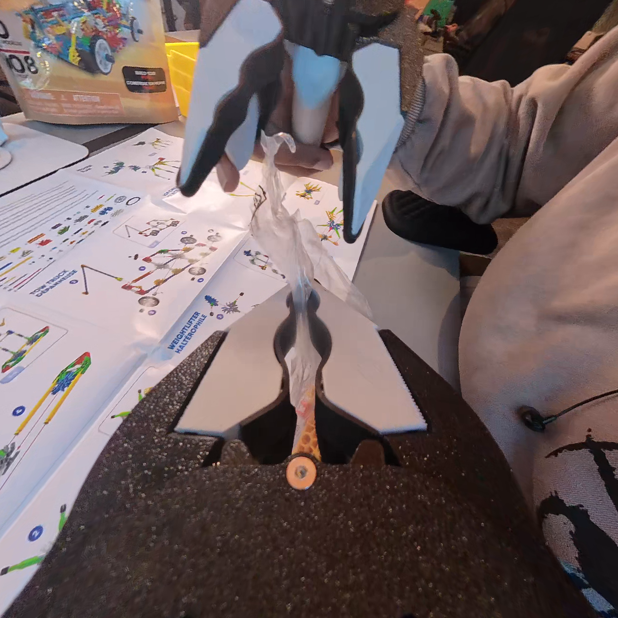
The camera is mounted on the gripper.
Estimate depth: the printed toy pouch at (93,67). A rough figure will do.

About 16 in from the camera.

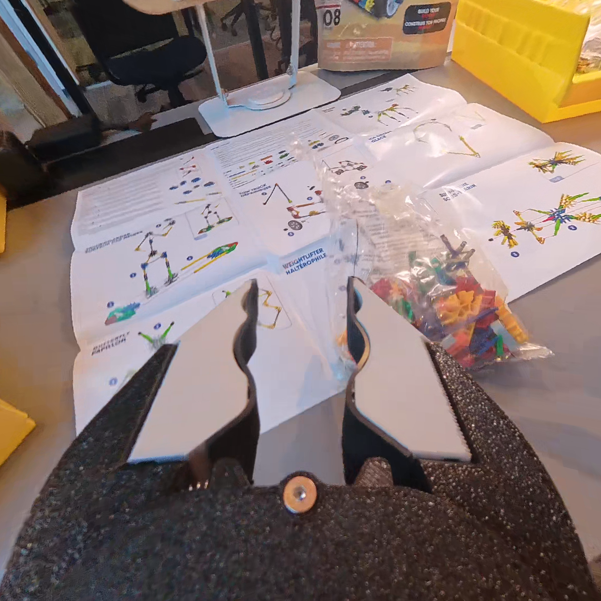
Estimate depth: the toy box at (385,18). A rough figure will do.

About 19 in from the camera.

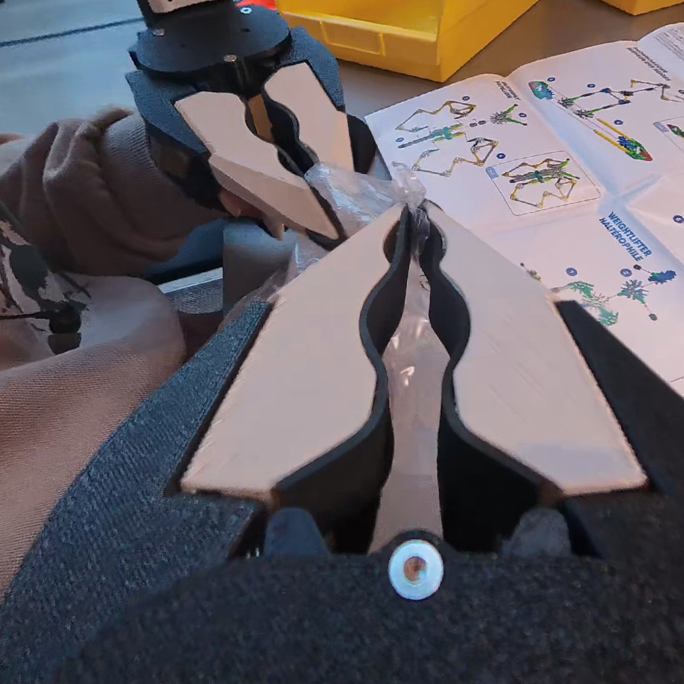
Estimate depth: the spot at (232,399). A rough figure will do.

About 3 in from the camera.

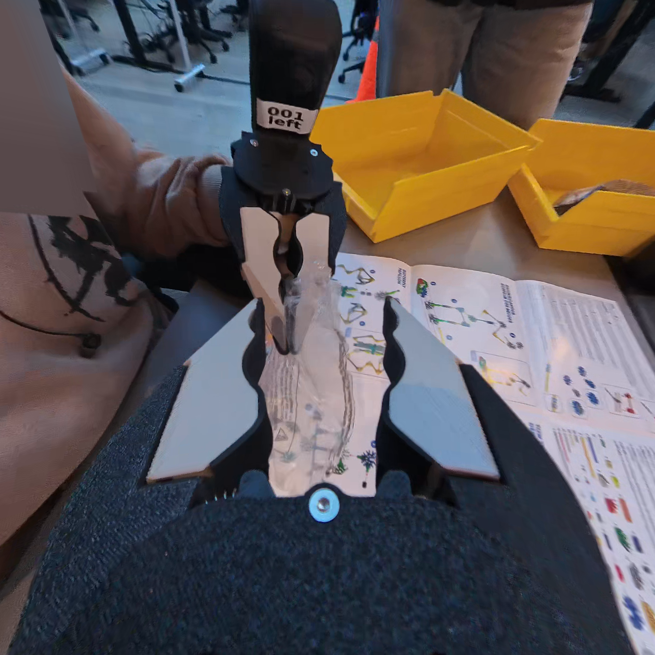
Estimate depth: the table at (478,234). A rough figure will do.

About 17 in from the camera.

